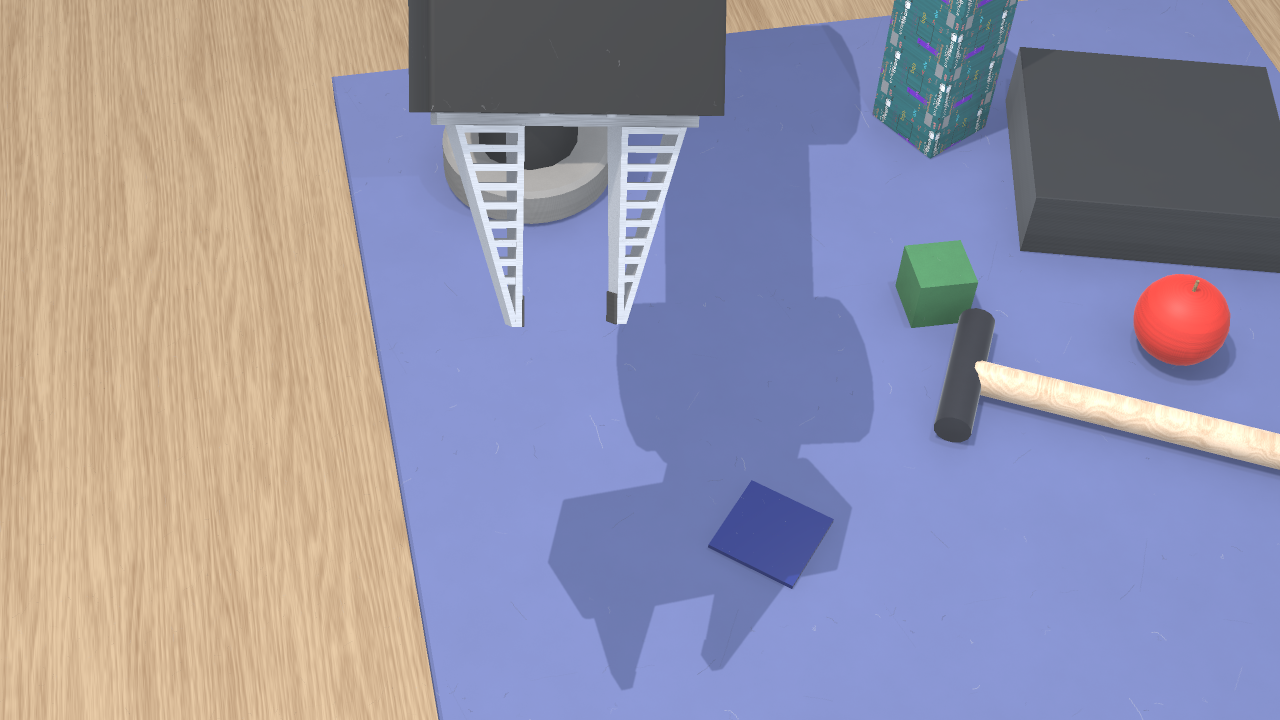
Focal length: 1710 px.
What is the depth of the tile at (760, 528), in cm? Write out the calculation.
Real size ≈ 6.2 cm
Endpoints: (730, 513), (812, 554)
Size in the image = √((812 - 730)² + (554 - 513)²) = 92 px
Distance = focal length · real size / size in the image = 1710 · 6.2 / 92 = 115.2 cm
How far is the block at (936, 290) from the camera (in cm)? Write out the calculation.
Real size ≈ 6.1 cm
Endpoints: (932, 243), (940, 324)
Size in the image = √((940 - 932)² + (324 - 243)²) = 81 px
Distance = focal length · real size / size in the image = 1710 · 6.1 / 81 = 128.8 cm
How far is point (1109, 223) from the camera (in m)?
1.318
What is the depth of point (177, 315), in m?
2.212
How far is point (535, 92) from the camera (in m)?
0.810
